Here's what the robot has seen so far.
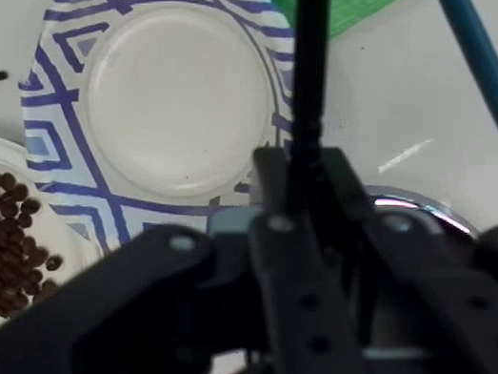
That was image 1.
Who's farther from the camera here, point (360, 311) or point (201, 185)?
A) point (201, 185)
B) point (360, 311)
A) point (201, 185)
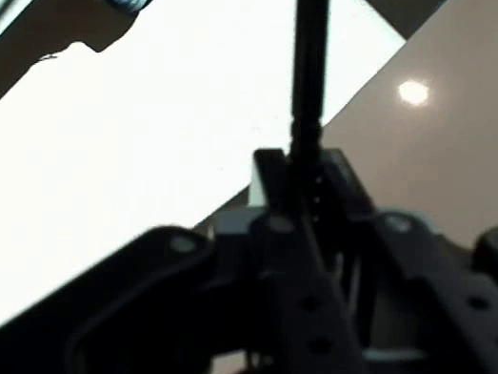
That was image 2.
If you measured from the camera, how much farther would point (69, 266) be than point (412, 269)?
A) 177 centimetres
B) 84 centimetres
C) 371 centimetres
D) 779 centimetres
A) 177 centimetres
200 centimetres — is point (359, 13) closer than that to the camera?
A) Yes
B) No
A) Yes
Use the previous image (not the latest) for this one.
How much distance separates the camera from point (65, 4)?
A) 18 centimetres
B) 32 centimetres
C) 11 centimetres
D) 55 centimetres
B) 32 centimetres
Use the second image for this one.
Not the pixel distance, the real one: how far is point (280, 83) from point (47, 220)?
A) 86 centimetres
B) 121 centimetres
A) 86 centimetres
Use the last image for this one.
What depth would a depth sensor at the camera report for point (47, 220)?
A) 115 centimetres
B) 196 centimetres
B) 196 centimetres
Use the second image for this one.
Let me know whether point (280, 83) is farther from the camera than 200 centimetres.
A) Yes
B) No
B) No
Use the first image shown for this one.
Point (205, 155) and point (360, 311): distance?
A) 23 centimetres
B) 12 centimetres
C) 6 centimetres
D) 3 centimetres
A) 23 centimetres
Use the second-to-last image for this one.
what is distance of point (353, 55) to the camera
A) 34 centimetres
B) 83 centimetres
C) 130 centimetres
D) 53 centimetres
A) 34 centimetres
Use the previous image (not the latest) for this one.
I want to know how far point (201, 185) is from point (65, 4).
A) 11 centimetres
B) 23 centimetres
A) 11 centimetres
